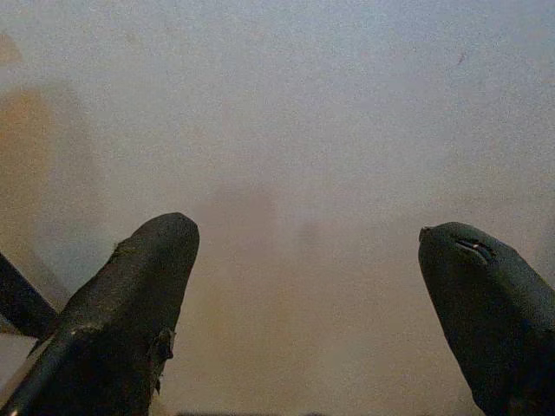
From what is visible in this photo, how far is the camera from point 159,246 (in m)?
0.077

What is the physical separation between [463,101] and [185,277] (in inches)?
10.01

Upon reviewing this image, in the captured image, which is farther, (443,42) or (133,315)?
(443,42)

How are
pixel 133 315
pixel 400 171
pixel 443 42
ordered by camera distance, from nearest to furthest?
pixel 133 315
pixel 443 42
pixel 400 171

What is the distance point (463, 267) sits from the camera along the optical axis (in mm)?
79

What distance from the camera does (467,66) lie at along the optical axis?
9.72 inches

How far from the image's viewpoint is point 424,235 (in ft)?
0.326

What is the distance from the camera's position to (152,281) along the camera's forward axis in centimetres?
7.0

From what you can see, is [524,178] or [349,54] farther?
[524,178]

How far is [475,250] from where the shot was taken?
77 millimetres

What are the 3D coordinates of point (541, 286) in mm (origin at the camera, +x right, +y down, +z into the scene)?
(49, 15, 66)

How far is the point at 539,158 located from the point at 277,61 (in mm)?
233

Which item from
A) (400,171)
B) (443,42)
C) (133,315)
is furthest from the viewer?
(400,171)

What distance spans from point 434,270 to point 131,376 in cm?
7.6

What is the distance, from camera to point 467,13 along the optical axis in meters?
0.227

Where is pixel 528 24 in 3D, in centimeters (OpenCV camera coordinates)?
(16.3, -12.0, 23.2)

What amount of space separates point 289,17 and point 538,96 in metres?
0.195

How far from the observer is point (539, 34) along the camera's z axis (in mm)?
236

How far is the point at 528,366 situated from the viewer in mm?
62

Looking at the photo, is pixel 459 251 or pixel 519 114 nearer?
pixel 459 251

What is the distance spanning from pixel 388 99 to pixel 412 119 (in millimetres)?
26

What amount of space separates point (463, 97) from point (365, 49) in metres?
0.085

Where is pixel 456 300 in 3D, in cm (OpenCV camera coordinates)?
(4.2, 2.2, 8.5)
